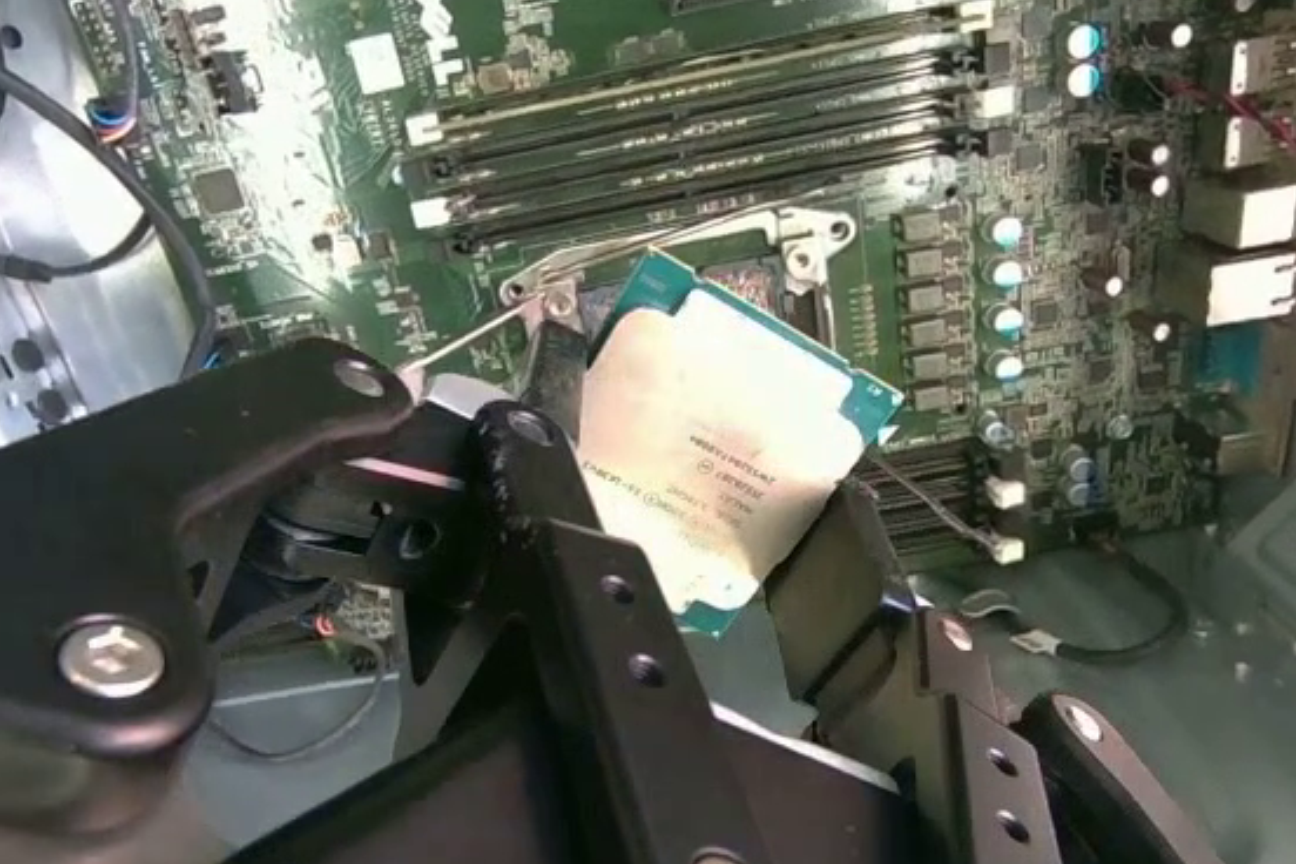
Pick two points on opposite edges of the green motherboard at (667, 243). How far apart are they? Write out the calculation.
Physical span ≈ 28.2 cm
Opposite edges: (198, 243), (1172, 243)
Apparent span = 1172 - 198 = 974 px
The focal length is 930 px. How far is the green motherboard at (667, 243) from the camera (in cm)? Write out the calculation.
Depth = focal length * physical span / apparent span = 930 * 28.2 / 974 = 26.9 cm
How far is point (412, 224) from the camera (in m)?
0.265
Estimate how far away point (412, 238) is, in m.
0.267
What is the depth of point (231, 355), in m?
0.279
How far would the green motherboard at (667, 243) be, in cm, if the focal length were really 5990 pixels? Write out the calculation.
Depth = focal length * physical span / apparent span = 5990 * 28.2 / 974 = 173.4 cm
